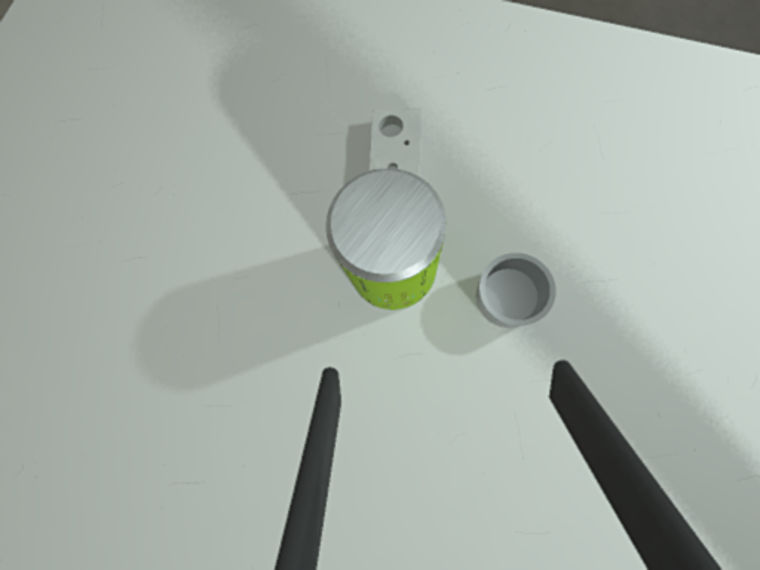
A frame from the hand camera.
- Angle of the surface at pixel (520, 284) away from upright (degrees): 89 degrees
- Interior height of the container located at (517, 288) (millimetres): 26 millimeters
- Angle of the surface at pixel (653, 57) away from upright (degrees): 90 degrees
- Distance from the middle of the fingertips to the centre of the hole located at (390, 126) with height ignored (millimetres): 221 millimeters
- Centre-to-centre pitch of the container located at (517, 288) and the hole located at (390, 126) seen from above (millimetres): 180 millimeters
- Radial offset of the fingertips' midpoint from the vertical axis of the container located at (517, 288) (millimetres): 99 millimeters
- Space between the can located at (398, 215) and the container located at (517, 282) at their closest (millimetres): 33 millimeters
